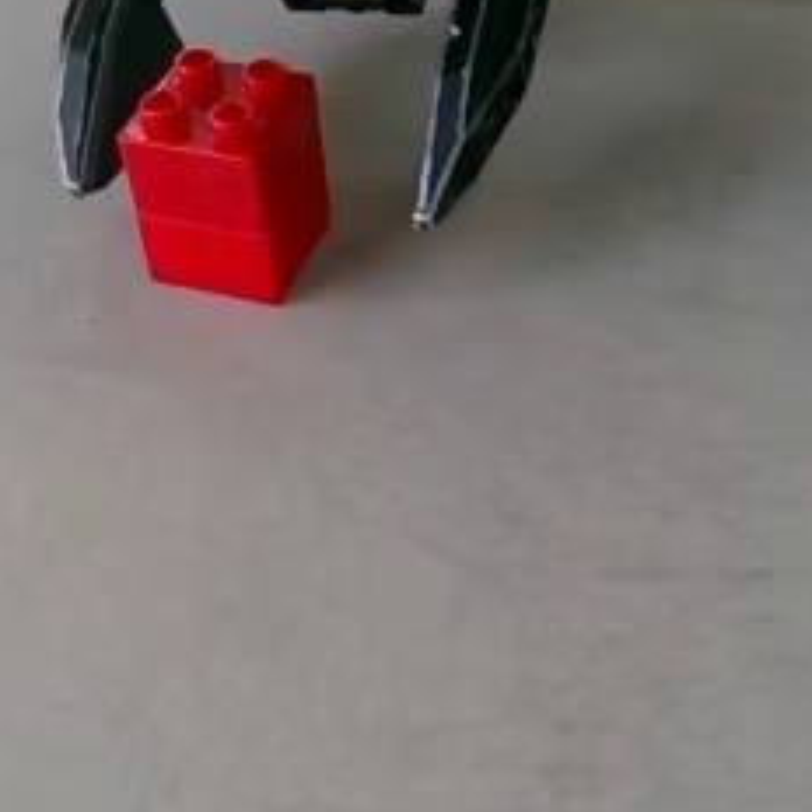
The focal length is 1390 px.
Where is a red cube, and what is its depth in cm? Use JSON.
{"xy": [222, 176], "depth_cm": 27.6}
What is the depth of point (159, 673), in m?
0.23
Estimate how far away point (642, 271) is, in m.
0.28
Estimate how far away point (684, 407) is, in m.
0.26
